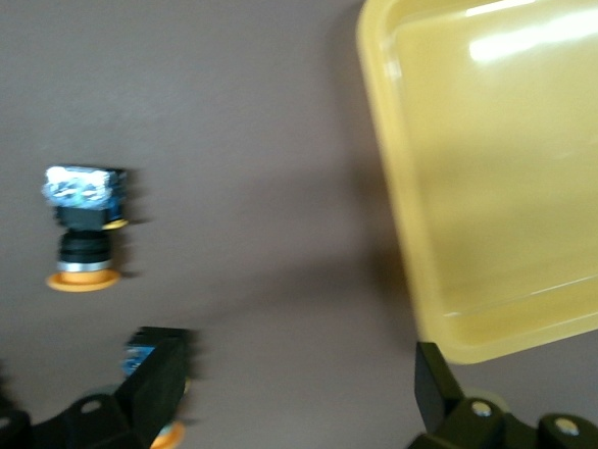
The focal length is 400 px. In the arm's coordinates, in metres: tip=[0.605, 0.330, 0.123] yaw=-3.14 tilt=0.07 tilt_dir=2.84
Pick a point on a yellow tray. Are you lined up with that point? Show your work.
Yellow tray: pixel (508, 68)
Going straight down, the gripper lands at: (300, 264)
Gap right in the image ≈ 0.148 m
Gap up in the image ≈ 0.138 m
Image right, in the arm's axes = (cos(yaw), sin(yaw)) = (cos(-3.14), sin(-3.14)) = (-1.000, -0.002)
Image up, in the arm's axes = (-sin(yaw), cos(yaw)) = (0.002, -1.000)
Move = gap right × image right + gap up × image up = 0.148 × (-1.000, -0.002) + 0.138 × (0.002, -1.000) = (-0.148, -0.138) m
Target = tip + move = (0.605, 0.330) + (-0.148, -0.138) = (0.457, 0.192) m
Distance to move = √((-0.148)² + (-0.138)²) = 0.202 m
Lined up (within 0.02 m)? 0.202 ≥ 0.02, so no
